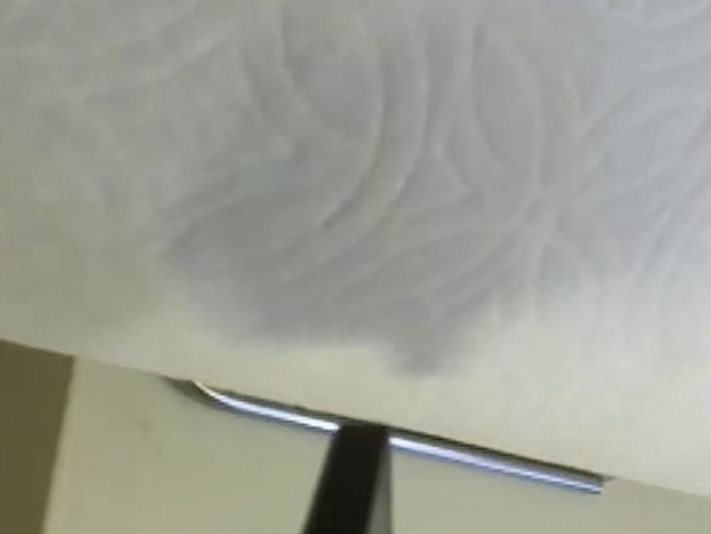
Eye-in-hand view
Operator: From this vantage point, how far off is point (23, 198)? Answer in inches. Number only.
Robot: 5.5
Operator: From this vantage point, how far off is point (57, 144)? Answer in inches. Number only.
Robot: 5.5
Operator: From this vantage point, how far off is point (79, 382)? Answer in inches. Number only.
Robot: 10.4
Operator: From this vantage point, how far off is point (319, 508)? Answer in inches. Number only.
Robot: 5.2
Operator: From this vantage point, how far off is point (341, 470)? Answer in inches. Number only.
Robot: 5.5
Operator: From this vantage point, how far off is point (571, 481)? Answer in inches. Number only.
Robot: 13.6
